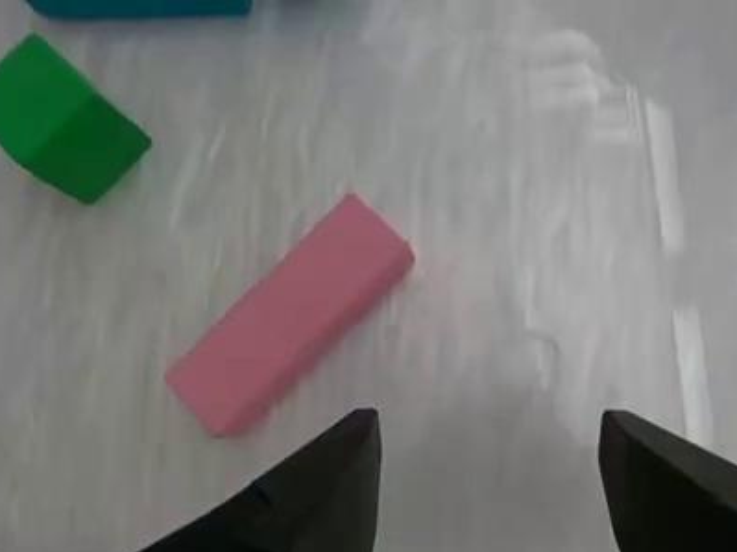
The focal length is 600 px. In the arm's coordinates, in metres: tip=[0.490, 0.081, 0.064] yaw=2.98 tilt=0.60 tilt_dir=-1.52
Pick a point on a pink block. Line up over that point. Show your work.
Pink block: pixel (340, 270)
Where the gripper would land: (501, 450)
Offset right in the image ≈ -0.041 m
Offset up in the image ≈ 0.048 m
Image right, in the arm's axes = (cos(yaw), sin(yaw)) = (cos(2.98), sin(2.98)) = (-0.987, 0.161)
Image up, in the arm's axes = (-sin(yaw), cos(yaw)) = (-0.161, -0.987)
Move = offset right · image right + offset up · image up = -0.041 · (-0.987, 0.161) + 0.048 · (-0.161, -0.987) = (0.033, -0.054) m
Goal = tip + move = (0.490, 0.081) + (0.033, -0.054) = (0.523, 0.027) m
Length of the move = √(0.033² + (-0.054)²) = 0.063 m
Lined up before moving (within 0.02 m)? 0.063 ≥ 0.02, so no
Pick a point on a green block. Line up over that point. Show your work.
Green block: pixel (36, 104)
Where the gripper would land: (501, 450)
Offset right in the image ≈ -0.121 m
Offset up in the image ≈ 0.092 m
Image right, in the arm's axes = (cos(yaw), sin(yaw)) = (cos(2.98), sin(2.98)) = (-0.987, 0.161)
Image up, in the arm's axes = (-sin(yaw), cos(yaw)) = (-0.161, -0.987)
Move = offset right · image right + offset up · image up = -0.121 · (-0.987, 0.161) + 0.092 · (-0.161, -0.987) = (0.105, -0.110) m
Goal = tip + move = (0.490, 0.081) + (0.105, -0.110) = (0.595, -0.029) m
Length of the move = √(0.105² + (-0.110)²) = 0.152 m
Lined up before moving (within 0.02 m)? 0.152 ≥ 0.02, so no
